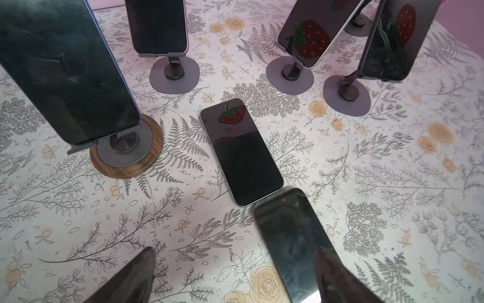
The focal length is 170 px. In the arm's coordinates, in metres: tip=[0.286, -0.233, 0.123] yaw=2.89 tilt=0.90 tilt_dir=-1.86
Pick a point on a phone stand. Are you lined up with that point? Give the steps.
Phone stand: pixel (175, 71)
Spot straight below the gripper: (227, 250)
Error right in the picture ≈ -0.092 m
Error up in the picture ≈ 0.251 m
Picture right, in the arm's axes = (cos(yaw), sin(yaw)) = (cos(2.89), sin(2.89)) = (-0.969, 0.249)
Picture up, in the arm's axes = (-sin(yaw), cos(yaw)) = (-0.249, -0.969)
Move = error right × picture right + error up × picture up = -0.092 × (-0.969, 0.249) + 0.251 × (-0.249, -0.969) = (0.027, -0.266) m
New position = tip + move = (0.286, -0.233) + (0.027, -0.266) = (0.313, -0.499) m
Distance to move = √(0.027² + (-0.266)²) = 0.267 m
Lined up (within 0.02 m)? 0.267 ≥ 0.02, so no
